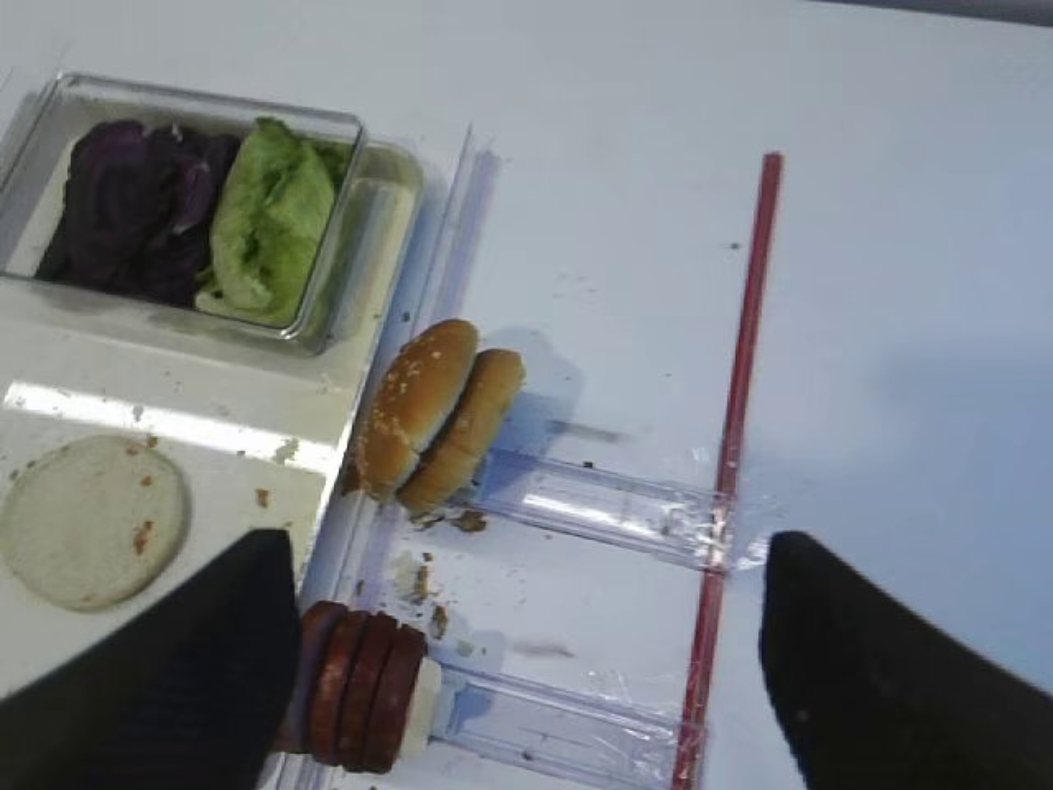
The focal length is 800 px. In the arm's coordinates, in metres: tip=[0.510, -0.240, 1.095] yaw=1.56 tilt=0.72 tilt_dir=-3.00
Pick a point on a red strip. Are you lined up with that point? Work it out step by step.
Red strip: pixel (703, 649)
Going straight down, the gripper lands at: (598, 633)
Offset right in the image: about 0.050 m
Offset up in the image: about -0.006 m
Image right, in the arm's axes = (cos(yaw), sin(yaw)) = (cos(1.56), sin(1.56)) = (0.011, 1.000)
Image up, in the arm's axes = (-sin(yaw), cos(yaw)) = (-1.000, 0.011)
Move = offset right * image right + offset up * image up = 0.050 * (0.011, 1.000) + (-0.006) * (-1.000, 0.011) = (0.007, 0.050) m
Goal = tip + move = (0.510, -0.240) + (0.007, 0.050) = (0.517, -0.190) m
Distance to move = sqrt(0.007^2 + 0.050^2) = 0.050 m
Lined up (within 0.02 m)? 0.050 >= 0.02, so no
